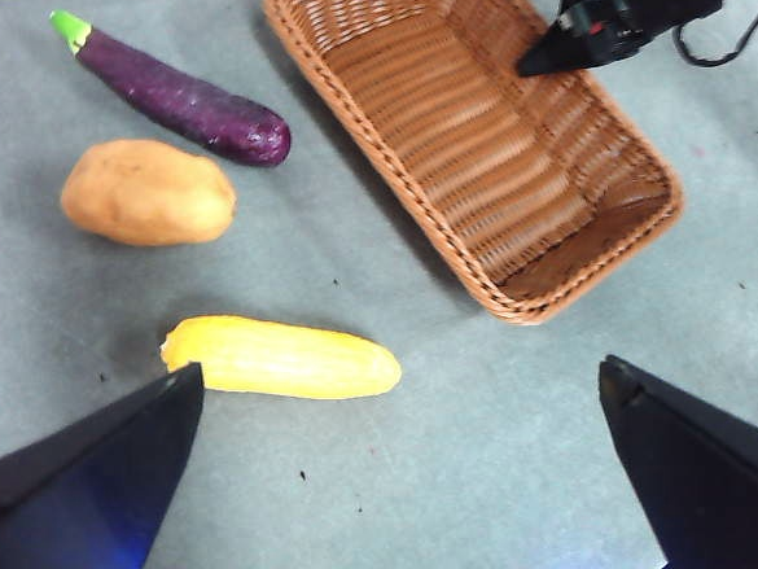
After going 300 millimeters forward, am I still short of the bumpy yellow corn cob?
no
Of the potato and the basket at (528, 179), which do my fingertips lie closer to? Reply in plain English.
Closest is the potato.
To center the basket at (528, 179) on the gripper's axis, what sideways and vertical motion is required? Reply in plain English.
Go 99 millimeters right and 33 millimeters down.
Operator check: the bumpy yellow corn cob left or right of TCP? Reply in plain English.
Pretty sure it's left.
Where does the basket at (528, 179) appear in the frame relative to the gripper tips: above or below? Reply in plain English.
The basket at (528, 179) appears above the gripper tips in the frame.
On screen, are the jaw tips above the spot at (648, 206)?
No.
